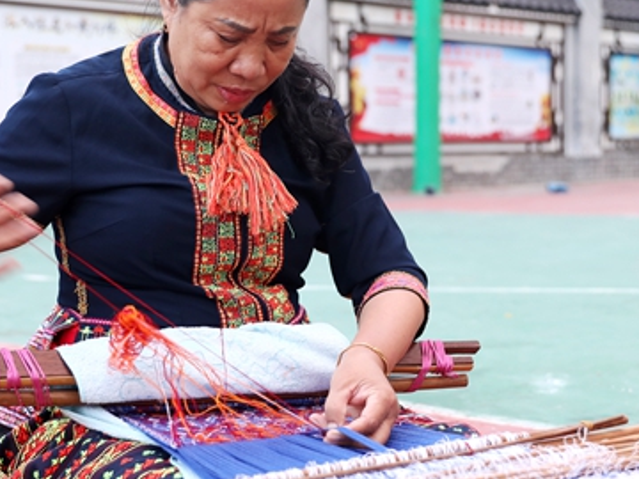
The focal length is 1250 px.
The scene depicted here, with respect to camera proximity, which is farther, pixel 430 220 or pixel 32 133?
pixel 430 220

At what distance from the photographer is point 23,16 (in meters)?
10.2

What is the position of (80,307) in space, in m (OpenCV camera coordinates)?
(-0.39, 0.11, 2.04)

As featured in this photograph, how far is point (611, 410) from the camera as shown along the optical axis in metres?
2.88

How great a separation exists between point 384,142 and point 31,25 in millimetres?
4476

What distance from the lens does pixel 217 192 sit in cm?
192

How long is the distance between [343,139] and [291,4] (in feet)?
1.02

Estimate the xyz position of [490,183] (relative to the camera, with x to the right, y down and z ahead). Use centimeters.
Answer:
(203, -66, 1474)

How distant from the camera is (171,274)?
1.99 meters

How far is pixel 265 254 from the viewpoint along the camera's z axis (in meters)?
2.04

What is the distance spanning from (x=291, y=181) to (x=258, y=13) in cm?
35

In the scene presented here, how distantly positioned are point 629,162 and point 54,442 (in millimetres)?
15484

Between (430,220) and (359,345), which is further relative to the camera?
(430,220)

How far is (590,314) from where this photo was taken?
4.43 m

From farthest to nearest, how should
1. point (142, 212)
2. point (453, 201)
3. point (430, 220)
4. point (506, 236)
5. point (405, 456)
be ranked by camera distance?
point (453, 201) → point (430, 220) → point (506, 236) → point (142, 212) → point (405, 456)

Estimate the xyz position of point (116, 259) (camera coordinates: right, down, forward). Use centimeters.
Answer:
(-32, 3, 197)

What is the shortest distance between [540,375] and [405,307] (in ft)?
4.71

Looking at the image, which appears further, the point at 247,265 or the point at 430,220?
the point at 430,220

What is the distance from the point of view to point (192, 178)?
1965mm

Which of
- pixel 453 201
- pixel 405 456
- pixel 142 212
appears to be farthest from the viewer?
pixel 453 201

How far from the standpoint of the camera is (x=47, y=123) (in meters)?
1.94

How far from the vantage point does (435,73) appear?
500 inches

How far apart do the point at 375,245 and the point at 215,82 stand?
0.41m
